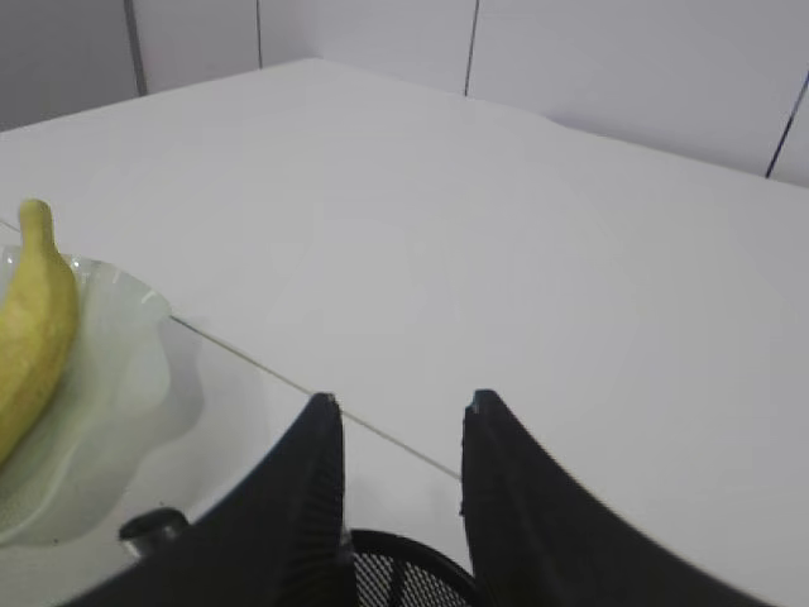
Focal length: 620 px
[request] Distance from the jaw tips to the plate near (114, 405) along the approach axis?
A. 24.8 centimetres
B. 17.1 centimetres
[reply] B.
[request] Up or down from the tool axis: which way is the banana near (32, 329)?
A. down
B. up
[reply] A.
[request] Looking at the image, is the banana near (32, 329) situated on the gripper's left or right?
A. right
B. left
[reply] B.
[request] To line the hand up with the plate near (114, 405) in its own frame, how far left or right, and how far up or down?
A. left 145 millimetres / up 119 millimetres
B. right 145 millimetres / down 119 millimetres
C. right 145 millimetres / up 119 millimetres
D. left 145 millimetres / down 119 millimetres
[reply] D.
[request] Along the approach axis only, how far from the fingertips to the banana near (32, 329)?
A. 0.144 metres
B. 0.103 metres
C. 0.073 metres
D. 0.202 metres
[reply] D.
